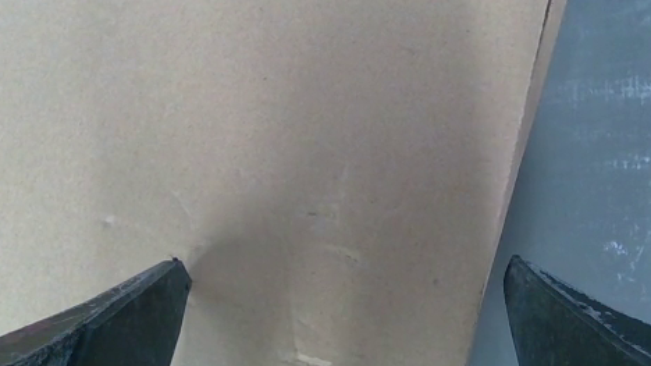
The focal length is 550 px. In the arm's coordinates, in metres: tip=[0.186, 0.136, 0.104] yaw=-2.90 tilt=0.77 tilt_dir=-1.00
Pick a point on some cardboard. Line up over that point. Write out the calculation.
Cardboard: at (262, 74)
Where the gripper would land: (345, 270)
Error right in the image ≈ -0.026 m
Error up in the image ≈ 0.053 m
Image right, in the arm's axes = (cos(yaw), sin(yaw)) = (cos(-2.90), sin(-2.90)) = (-0.971, -0.239)
Image up, in the arm's axes = (-sin(yaw), cos(yaw)) = (0.239, -0.971)
Move = error right × image right + error up × image up = -0.026 × (-0.971, -0.239) + 0.053 × (0.239, -0.971) = (0.038, -0.045) m
Goal = tip + move = (0.186, 0.136) + (0.038, -0.045) = (0.224, 0.091) m
Distance to move = √(0.038² + (-0.045)²) = 0.059 m
Lined up already (within 0.02 m)? 0.059 ≥ 0.02, so no
